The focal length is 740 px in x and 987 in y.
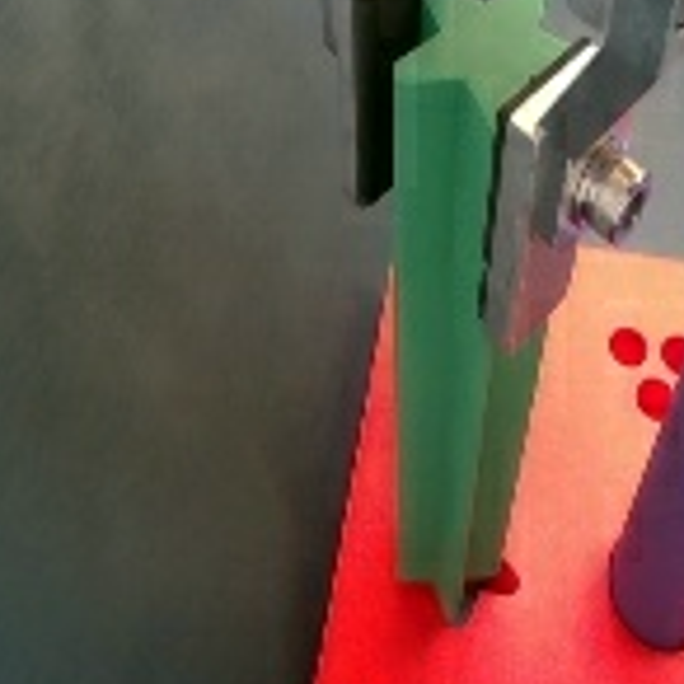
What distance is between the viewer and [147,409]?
0.828ft

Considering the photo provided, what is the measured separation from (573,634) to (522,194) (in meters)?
0.157

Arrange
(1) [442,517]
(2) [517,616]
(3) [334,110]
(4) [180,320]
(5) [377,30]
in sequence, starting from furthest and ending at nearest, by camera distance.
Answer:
(3) [334,110]
(4) [180,320]
(2) [517,616]
(1) [442,517]
(5) [377,30]

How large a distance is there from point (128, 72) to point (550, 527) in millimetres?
194

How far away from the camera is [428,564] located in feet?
0.726

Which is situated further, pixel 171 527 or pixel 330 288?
pixel 330 288

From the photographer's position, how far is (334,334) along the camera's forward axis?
31.8cm

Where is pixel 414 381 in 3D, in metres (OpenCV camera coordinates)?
(0.017, 0.007, 0.168)

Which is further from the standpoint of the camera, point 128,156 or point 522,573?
point 128,156

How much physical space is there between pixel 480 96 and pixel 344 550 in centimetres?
15.7

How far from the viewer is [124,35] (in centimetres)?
27.8

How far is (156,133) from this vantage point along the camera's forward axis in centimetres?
27.9

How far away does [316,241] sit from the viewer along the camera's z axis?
0.322 meters

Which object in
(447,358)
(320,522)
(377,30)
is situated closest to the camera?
(377,30)

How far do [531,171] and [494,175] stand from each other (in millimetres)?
13

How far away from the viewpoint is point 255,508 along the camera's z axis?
0.895ft

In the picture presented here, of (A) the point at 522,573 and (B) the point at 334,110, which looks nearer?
(A) the point at 522,573

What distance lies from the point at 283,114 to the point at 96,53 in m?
0.083

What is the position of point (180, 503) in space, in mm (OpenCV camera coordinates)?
(-54, 41, 253)

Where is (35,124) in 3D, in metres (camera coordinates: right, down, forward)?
(-0.099, -0.053, 0.248)

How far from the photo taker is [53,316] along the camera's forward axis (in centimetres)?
23.8

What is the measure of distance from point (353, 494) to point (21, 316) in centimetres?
11.5

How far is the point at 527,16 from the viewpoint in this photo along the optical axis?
0.419 ft
